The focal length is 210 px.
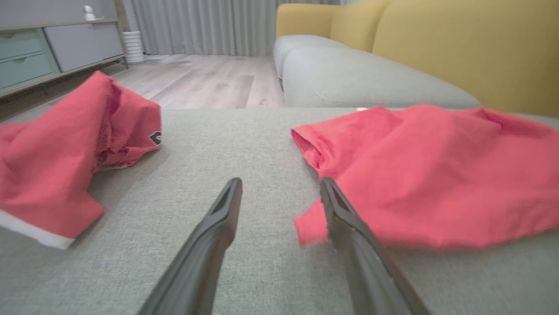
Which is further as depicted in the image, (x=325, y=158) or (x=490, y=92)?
(x=490, y=92)

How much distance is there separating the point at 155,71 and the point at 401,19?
7.755ft

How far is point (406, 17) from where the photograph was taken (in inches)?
43.18

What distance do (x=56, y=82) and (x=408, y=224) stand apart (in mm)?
2812

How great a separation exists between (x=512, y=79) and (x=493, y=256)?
76.0cm

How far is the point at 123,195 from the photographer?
209 millimetres

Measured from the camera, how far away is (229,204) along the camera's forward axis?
84 mm

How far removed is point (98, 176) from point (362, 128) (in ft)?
1.025

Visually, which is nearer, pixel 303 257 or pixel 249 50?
pixel 303 257

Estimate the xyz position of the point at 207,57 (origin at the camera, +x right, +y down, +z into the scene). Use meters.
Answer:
(-1.075, -1.652, 3.167)

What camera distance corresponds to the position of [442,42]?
0.858m

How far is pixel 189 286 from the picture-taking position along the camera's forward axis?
5.6cm

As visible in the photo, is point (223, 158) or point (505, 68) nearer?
point (223, 158)

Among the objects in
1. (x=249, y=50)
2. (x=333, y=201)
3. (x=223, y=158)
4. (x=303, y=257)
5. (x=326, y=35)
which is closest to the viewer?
(x=333, y=201)

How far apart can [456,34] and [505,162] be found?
865mm

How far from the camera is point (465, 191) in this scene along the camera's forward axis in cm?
19.8

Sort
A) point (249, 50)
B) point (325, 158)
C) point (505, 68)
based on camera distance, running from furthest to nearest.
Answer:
point (249, 50) → point (505, 68) → point (325, 158)

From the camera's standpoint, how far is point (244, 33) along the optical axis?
3218 mm

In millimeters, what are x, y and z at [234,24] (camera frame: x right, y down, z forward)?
(-670, -2135, 3149)

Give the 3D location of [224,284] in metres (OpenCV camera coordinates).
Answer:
(-0.038, 0.080, 0.146)

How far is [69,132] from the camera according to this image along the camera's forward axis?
0.169 metres

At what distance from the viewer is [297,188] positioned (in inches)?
8.45
